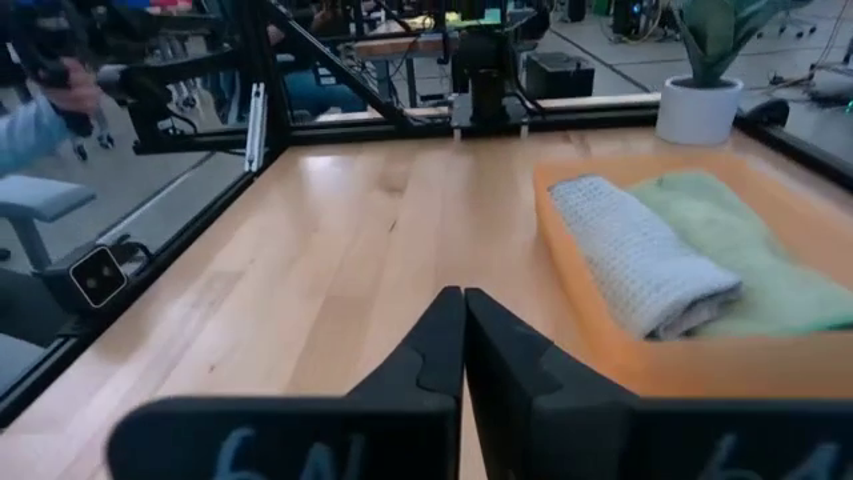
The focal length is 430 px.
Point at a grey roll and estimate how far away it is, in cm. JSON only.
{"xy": [637, 256], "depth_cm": 32.3}
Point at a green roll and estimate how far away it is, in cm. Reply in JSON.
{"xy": [733, 254], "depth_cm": 31.5}
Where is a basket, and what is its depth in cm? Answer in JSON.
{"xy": [585, 332], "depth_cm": 30.4}
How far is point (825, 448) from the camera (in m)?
0.035
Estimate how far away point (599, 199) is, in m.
0.394
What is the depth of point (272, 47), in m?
0.681
